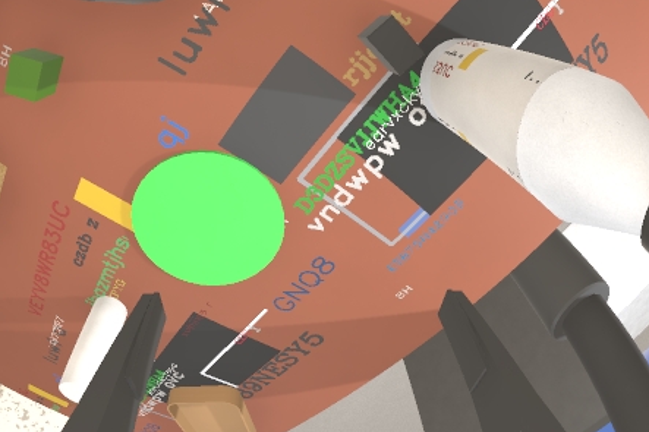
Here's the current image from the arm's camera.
Measured along the approach axis, the fingertips are short of the block seen at [391, 44] by 10 centimetres.
The bottle seen at [563, 139] is located 10 centimetres from the end effector's fingertips.
To be level with the tray seen at [213, 418], the gripper must still advance 12 centimetres.
